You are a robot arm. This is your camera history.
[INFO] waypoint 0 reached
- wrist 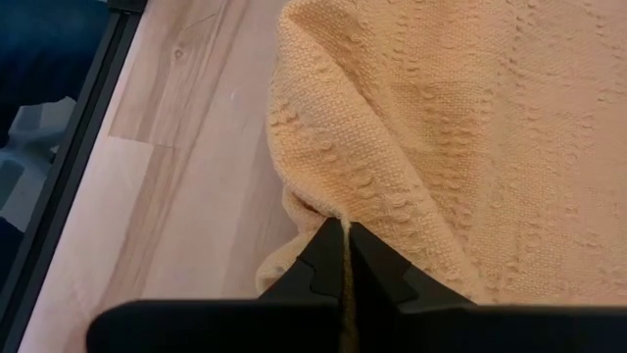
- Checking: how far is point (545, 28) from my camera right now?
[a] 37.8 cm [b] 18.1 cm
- [b]
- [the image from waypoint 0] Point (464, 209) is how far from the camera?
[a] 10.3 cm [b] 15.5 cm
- [b]
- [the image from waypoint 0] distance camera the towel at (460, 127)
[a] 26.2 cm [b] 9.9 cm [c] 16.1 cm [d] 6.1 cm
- [c]
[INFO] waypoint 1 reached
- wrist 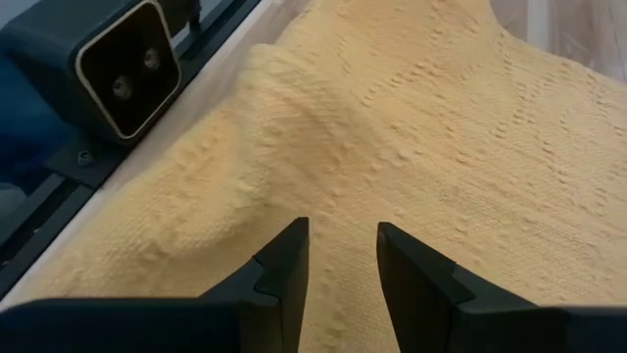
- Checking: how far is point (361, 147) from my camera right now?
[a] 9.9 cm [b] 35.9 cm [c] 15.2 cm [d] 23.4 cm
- [c]
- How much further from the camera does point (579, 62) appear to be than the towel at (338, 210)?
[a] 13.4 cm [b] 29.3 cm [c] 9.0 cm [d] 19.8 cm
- [c]
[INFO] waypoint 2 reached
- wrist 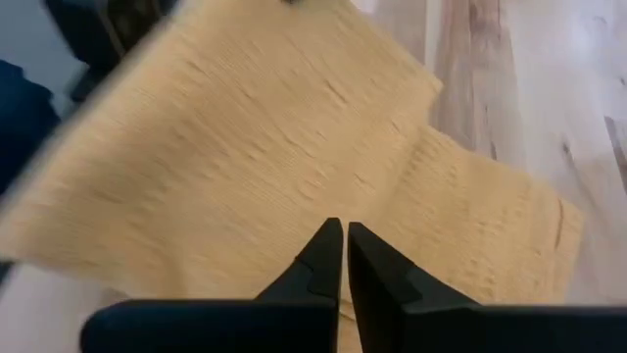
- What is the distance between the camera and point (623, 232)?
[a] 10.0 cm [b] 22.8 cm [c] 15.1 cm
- [b]
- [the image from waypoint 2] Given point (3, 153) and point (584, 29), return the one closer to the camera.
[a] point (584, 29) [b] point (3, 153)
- [a]
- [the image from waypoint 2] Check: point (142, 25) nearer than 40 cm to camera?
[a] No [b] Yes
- [b]
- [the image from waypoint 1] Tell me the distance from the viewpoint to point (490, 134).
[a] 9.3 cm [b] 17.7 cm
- [b]
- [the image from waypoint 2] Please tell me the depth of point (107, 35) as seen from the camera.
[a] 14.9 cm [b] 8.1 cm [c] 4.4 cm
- [a]
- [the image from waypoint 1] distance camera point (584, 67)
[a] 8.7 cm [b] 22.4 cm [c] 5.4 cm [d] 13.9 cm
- [b]
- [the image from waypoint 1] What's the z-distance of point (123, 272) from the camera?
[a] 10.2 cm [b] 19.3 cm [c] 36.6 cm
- [a]
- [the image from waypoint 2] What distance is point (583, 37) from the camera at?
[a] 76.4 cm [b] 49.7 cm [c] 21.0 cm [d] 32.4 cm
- [d]
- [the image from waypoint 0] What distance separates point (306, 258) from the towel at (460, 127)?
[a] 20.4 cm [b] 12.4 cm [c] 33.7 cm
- [b]
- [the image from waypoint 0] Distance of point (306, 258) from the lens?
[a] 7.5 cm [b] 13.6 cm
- [a]
